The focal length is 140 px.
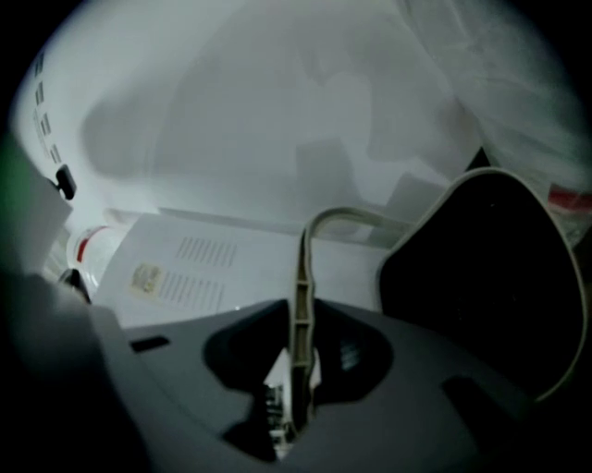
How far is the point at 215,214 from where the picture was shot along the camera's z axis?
29.7 cm

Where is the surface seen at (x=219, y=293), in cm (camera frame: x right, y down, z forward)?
(-15.5, 11.8, 24.5)

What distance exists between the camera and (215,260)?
276 millimetres

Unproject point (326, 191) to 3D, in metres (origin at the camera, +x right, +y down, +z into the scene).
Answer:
(0.052, -0.077, 0.244)

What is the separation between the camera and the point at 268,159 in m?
0.204

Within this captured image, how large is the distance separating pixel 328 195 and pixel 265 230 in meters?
0.167

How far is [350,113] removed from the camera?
0.143 metres

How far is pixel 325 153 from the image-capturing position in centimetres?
19.3

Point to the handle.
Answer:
[302, 276]

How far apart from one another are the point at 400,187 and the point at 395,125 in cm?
11.2

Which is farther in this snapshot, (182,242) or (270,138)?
(182,242)

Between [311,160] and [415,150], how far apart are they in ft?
0.559

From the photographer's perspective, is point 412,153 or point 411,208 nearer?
point 412,153

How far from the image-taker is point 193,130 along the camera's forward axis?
0.157 meters

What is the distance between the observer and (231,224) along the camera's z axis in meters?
0.319

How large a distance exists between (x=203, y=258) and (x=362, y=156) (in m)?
0.363

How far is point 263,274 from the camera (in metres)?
0.277

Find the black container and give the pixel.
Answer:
[485, 276]
